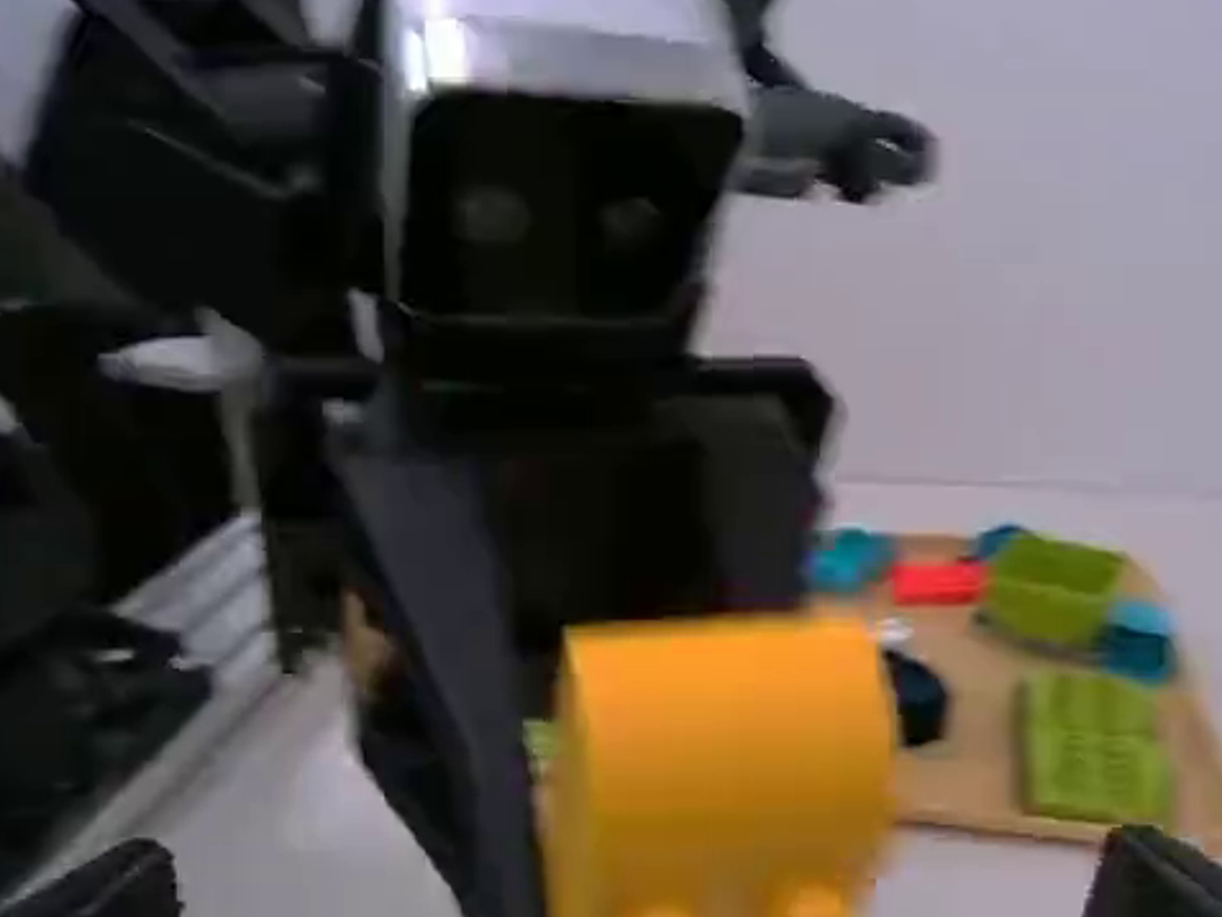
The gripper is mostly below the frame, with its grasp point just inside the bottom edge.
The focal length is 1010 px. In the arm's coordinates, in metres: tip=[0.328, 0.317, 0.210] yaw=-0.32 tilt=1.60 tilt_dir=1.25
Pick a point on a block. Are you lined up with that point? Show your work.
Block: pixel (726, 782)
Spot straight below the gripper: (640, 889)
Offset right in the image ~ 0.008 m
Offset up in the image ~ 0.004 m
Image right, in the arm's axes = (cos(yaw), sin(yaw)) = (cos(-0.32), sin(-0.32)) = (0.949, -0.315)
Image up, in the arm's axes = (-sin(yaw), cos(yaw)) = (0.315, 0.949)
Move = offset right * image right + offset up * image up = 0.008 * (0.949, -0.315) + 0.004 * (0.315, 0.949) = (0.009, 0.001) m
Goal = tip + move = (0.328, 0.317) + (0.009, 0.001) = (0.337, 0.318) m
Length of the move = sqrt(0.009**2 + 0.001**2) = 0.009 m
Lined up (within 0.02 m)? 0.009 < 0.02, so yes
